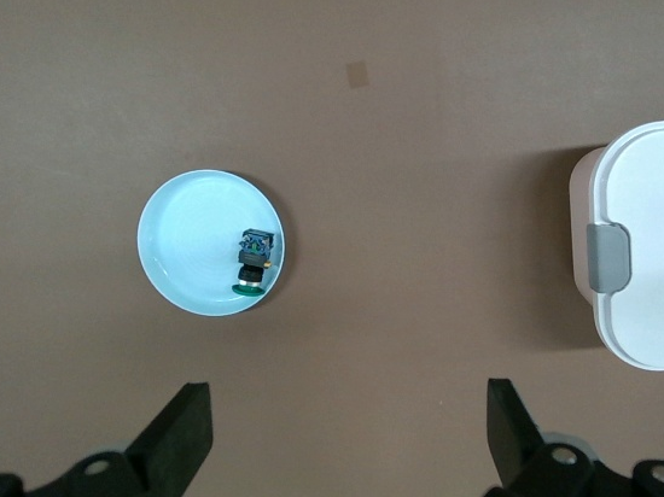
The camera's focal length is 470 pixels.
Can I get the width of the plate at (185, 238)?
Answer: Somewhere near 7.3 inches.
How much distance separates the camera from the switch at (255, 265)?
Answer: The switch at (255, 265) sits about 22.6 inches away.
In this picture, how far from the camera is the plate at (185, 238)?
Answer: Roughly 23.4 inches.
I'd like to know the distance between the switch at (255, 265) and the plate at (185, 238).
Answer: Just about 4.0 inches.
